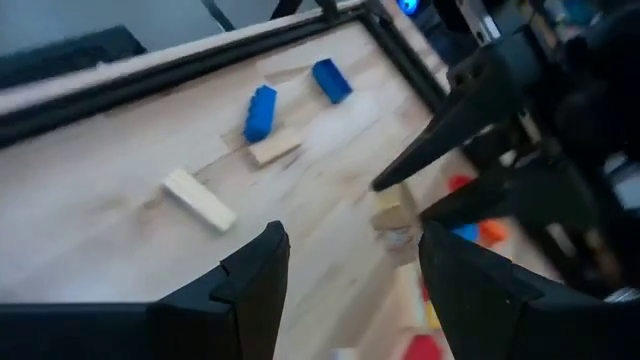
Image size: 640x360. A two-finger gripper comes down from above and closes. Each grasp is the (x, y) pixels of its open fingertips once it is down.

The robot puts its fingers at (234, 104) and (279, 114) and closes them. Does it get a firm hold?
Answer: Yes

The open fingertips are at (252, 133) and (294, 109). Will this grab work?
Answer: No

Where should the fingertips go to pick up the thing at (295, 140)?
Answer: [[237, 142], [293, 126]]

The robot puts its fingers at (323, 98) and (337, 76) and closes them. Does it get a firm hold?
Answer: Yes

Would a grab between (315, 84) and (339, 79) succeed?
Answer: Yes

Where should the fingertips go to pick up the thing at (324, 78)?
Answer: [[312, 61], [346, 106]]

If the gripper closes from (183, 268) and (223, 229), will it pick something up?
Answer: No

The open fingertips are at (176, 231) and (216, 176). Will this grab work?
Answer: Yes

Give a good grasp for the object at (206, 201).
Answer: [[183, 219], [213, 187]]

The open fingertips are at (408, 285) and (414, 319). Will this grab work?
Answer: No

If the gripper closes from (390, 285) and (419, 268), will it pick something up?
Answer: No

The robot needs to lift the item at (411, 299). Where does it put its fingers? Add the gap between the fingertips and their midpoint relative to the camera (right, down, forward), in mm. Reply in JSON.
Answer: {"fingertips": [[397, 306], [427, 289]], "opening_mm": 64, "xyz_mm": [116, 148, 415]}

